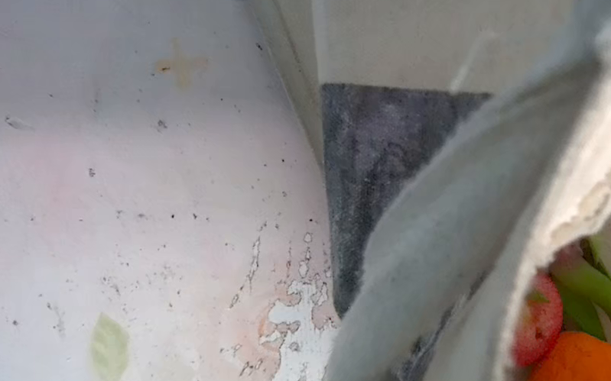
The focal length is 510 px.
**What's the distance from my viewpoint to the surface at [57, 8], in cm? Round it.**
Roughly 29 cm from the viewpoint.

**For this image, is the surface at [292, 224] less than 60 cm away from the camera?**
Yes.

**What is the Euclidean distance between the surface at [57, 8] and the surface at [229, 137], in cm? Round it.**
Just about 9 cm.

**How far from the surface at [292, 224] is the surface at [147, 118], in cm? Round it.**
The distance is about 8 cm.

